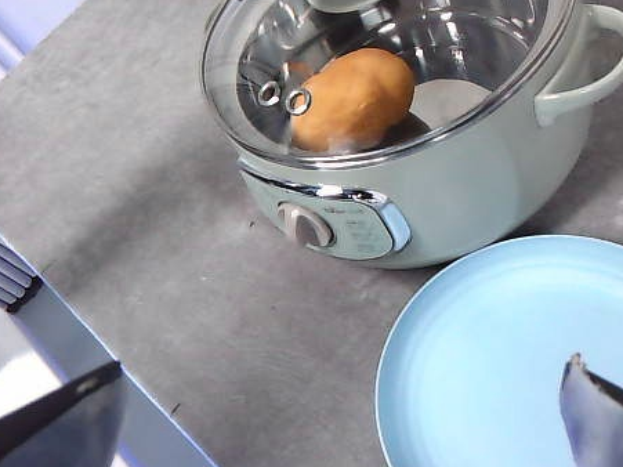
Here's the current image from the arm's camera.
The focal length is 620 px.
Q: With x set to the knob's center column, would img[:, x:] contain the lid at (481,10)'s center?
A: yes
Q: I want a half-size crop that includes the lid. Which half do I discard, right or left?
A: left
